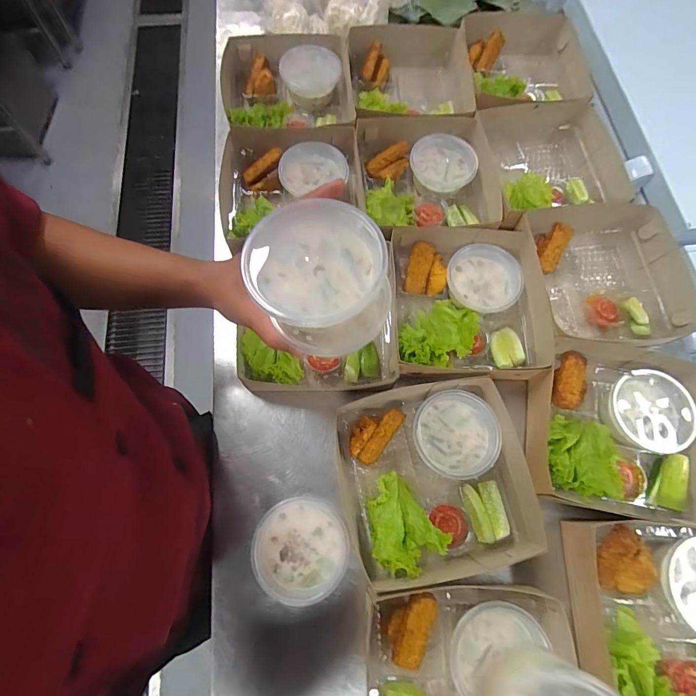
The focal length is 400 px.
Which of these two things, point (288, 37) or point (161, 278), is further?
point (288, 37)

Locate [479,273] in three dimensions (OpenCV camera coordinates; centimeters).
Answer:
(19.0, -10.8, 57.4)

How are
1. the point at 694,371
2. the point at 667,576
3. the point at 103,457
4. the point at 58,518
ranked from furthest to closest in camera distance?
the point at 694,371 → the point at 667,576 → the point at 103,457 → the point at 58,518

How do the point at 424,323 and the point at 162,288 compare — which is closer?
the point at 162,288

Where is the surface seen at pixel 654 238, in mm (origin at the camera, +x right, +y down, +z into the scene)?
(463, -166, 598)

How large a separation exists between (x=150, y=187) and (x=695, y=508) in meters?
2.099

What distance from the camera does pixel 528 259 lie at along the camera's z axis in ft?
1.884

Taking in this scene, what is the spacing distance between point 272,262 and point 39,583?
240 millimetres

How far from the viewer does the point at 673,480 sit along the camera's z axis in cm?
49.6

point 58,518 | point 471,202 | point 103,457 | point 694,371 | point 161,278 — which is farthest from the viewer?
point 471,202

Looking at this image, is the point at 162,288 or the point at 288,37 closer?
the point at 162,288

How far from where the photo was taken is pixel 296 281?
305mm

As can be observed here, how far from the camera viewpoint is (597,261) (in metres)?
0.638

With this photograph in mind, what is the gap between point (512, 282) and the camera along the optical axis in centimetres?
56.7

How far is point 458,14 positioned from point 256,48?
1.306 ft

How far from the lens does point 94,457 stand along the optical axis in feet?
0.834

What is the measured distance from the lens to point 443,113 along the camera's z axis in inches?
25.84

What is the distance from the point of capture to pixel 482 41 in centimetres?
74.6

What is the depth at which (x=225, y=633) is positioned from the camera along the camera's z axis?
45.0 cm

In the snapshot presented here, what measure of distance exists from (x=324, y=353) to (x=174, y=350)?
1.368 meters

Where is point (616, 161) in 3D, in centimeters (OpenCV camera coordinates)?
(47.5, -33.0, 70.1)

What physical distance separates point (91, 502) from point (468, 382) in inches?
16.13

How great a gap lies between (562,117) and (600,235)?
221 mm
